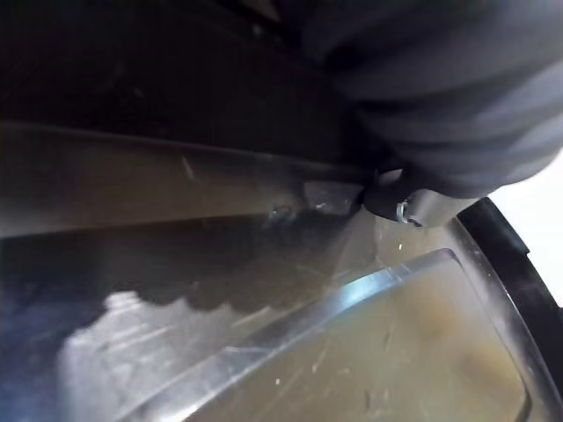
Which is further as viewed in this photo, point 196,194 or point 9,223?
point 196,194

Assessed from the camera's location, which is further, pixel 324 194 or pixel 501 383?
pixel 501 383

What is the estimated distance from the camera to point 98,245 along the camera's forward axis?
0.060 m

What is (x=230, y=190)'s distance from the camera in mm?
86

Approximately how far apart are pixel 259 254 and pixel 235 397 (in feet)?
0.124

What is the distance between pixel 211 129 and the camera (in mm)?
82

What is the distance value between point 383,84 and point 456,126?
0.020 m

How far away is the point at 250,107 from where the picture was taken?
89 mm

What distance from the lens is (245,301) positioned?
77 mm

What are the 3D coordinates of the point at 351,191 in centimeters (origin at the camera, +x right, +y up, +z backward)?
(2.9, 1.6, -12.5)

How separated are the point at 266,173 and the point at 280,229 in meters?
0.021

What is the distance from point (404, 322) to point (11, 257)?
127 millimetres

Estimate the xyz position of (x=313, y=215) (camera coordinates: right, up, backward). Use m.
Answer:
(0.010, 0.004, -0.106)

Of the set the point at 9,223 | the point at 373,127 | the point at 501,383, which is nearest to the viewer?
the point at 9,223

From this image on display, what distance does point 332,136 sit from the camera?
11.0cm

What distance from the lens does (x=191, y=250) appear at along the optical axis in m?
0.073

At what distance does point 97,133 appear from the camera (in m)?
0.068

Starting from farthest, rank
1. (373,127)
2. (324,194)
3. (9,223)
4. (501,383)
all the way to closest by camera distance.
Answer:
1. (501,383)
2. (324,194)
3. (373,127)
4. (9,223)

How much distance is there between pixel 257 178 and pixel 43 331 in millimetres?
66

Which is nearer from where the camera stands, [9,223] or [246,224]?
[9,223]

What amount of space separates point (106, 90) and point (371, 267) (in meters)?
0.107

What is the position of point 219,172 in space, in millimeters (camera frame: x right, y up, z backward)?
(-21, 17, -86)

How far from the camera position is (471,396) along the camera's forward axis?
0.130 meters
